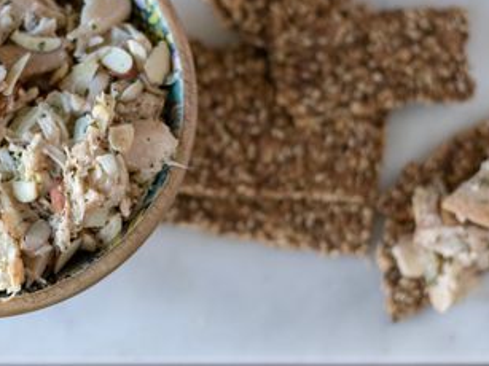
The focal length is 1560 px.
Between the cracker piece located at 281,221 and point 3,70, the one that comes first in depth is point 3,70.
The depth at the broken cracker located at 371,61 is 581 mm.
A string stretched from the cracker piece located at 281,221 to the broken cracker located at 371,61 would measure 69 mm.
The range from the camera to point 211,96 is 578 mm.
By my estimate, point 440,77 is 580 mm from the camera.
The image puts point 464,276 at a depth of 570 mm.
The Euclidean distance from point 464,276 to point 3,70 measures 195 mm.
